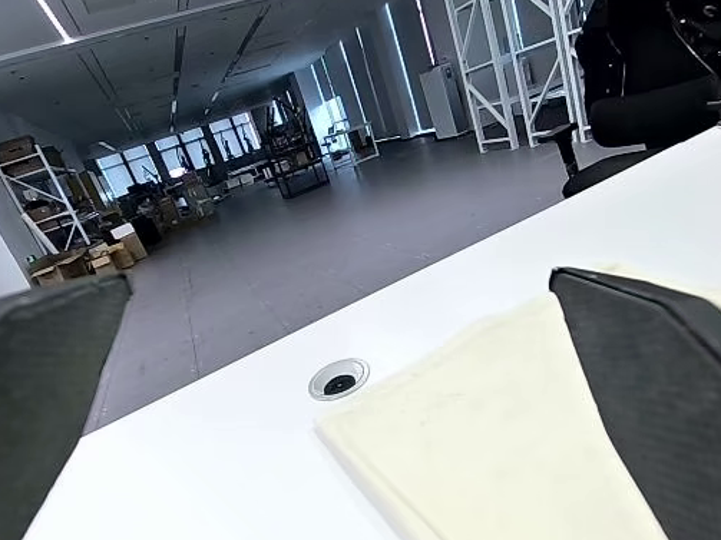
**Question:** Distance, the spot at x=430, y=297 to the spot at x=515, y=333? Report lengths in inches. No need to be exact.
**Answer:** 5 in

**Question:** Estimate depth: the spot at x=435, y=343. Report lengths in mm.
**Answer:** 428 mm

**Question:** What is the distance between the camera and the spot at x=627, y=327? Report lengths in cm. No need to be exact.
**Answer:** 7 cm

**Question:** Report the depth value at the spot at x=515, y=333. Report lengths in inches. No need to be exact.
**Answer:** 16 in

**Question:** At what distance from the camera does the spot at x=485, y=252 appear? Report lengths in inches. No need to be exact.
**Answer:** 23 in

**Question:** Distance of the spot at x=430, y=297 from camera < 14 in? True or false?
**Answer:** False

